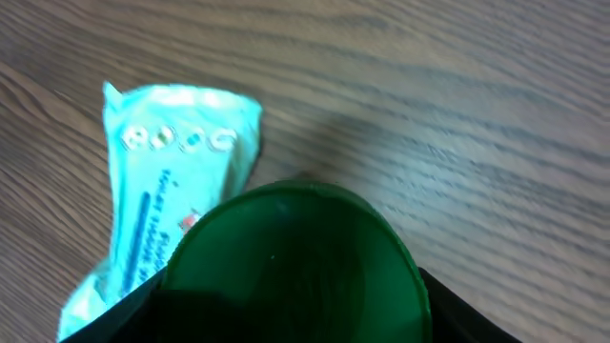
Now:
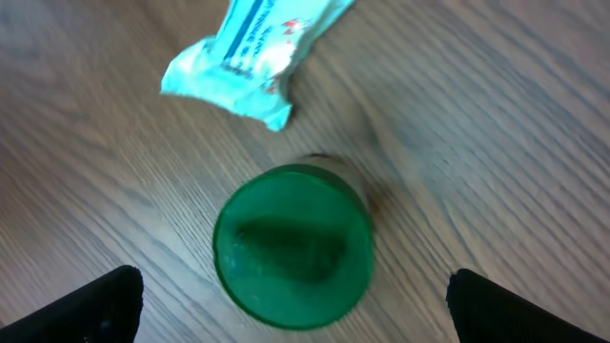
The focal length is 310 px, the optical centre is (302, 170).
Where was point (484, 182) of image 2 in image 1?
[495, 296]
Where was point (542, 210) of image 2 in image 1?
[580, 304]
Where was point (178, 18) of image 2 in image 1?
[74, 232]
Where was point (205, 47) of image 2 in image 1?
[96, 285]
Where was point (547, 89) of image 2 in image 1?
[508, 165]
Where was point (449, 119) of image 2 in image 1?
[419, 238]
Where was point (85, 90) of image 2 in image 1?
out of view
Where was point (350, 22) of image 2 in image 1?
[264, 171]
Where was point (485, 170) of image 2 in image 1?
[488, 281]
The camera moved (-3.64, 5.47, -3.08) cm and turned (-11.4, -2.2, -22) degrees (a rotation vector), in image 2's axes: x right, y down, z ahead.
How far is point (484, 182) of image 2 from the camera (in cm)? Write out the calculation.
In image 1: (495, 296)
Lens distortion: small
Corrected for the turn = (495, 296) rotated by (11.4, 2.2, 22) degrees = (449, 292)
Shift in y = 292 - 182 = 110 px
Pixels from centre = 292 - 170 = 122 px
Depth = (focal length * move down - pixels from centre * move ahead) / shift = (310 * 5.47 - 122 * (-3.08)) / 110 = (1695.7 - (-375.76)) / 110 = 2071.46 / 110 = 18.8 cm
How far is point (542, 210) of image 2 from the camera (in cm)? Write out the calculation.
In image 1: (580, 304)
Lens distortion: small
Corrected for the turn = (580, 304) rotated by (11.4, 2.2, 22) degrees = (519, 328)
Shift in y = 328 - 210 = 118 px
Pixels from centre = 328 - 170 = 158 px
Depth = (focal length * move down - pixels from centre * move ahead) / shift = (310 * 5.47 - 158 * (-3.08)) / 118 = (1695.7 - (-486.64)) / 118 = 2182.34 / 118 = 18.5 cm
